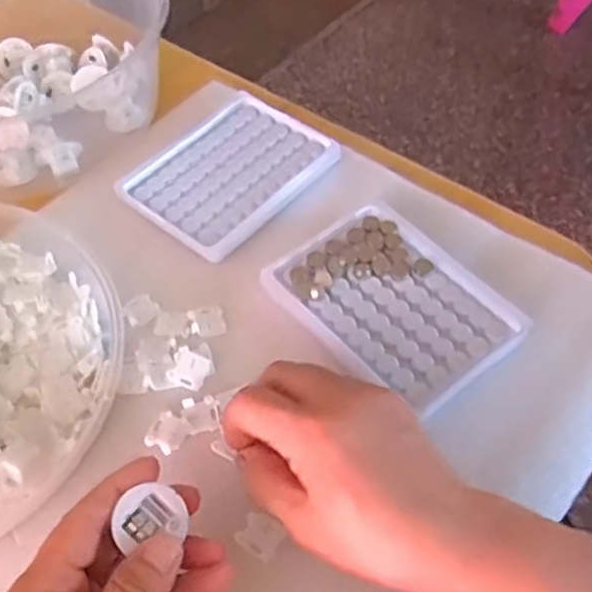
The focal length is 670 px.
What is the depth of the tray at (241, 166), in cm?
46.4
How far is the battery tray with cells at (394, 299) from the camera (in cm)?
39.5
